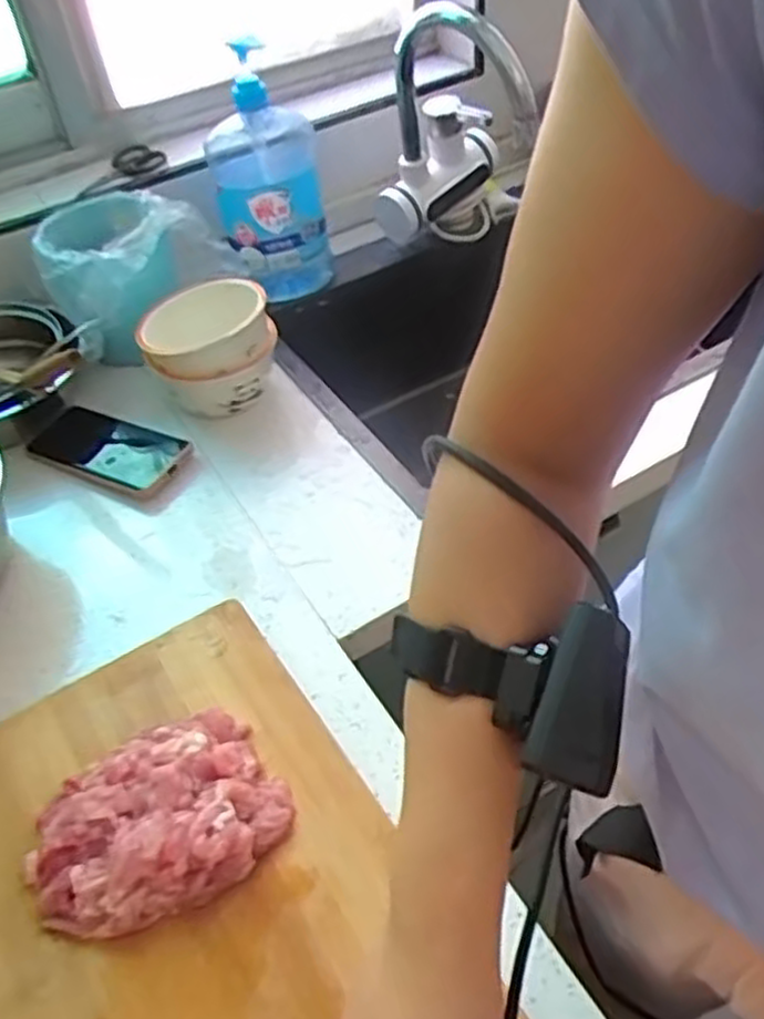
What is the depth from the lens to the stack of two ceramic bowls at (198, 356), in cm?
79.6
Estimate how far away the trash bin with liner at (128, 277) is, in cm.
83.1
